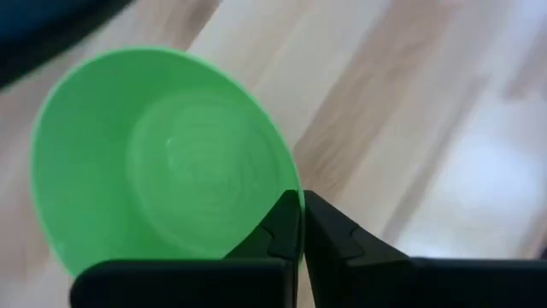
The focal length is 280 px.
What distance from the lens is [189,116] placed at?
0.436ft

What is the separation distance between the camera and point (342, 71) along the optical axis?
0.184 m

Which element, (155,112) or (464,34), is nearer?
(155,112)

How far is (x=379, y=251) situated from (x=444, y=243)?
7.69 inches

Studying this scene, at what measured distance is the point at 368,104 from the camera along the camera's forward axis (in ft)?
0.623

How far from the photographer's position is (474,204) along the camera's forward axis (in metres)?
0.218

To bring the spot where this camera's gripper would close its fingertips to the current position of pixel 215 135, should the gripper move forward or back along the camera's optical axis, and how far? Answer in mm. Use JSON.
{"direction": "forward", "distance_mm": 25}

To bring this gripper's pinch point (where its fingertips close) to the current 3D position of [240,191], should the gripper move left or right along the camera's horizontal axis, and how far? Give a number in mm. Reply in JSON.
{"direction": "left", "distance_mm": 28}

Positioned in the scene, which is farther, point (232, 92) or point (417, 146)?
point (417, 146)

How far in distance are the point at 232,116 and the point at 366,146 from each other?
10.4 centimetres

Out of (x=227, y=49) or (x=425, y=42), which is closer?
(x=227, y=49)

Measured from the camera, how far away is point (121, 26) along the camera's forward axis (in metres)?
0.152

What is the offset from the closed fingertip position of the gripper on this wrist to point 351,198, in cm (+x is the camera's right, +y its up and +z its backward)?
(4.3, -1.0, -8.4)

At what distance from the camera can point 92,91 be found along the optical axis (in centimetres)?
11.4

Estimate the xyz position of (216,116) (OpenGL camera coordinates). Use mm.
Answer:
(-28, 19, -132)

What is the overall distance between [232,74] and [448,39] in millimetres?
160

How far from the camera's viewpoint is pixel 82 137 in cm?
12.1

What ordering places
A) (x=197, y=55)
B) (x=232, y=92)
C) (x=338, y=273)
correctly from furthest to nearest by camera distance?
1. (x=197, y=55)
2. (x=232, y=92)
3. (x=338, y=273)

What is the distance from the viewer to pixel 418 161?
0.203 m

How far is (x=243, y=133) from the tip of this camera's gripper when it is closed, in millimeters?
46

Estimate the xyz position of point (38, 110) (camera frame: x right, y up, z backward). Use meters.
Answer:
(-0.127, 0.025, -0.147)

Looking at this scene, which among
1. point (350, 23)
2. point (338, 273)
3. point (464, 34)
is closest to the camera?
point (338, 273)

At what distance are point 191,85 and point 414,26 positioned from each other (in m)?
0.164

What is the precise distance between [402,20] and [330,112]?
0.083 meters

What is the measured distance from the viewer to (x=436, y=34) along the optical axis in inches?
7.78

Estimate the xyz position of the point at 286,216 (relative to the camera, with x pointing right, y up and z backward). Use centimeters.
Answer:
(0.3, -1.7, -8.1)

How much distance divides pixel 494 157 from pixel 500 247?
77 millimetres
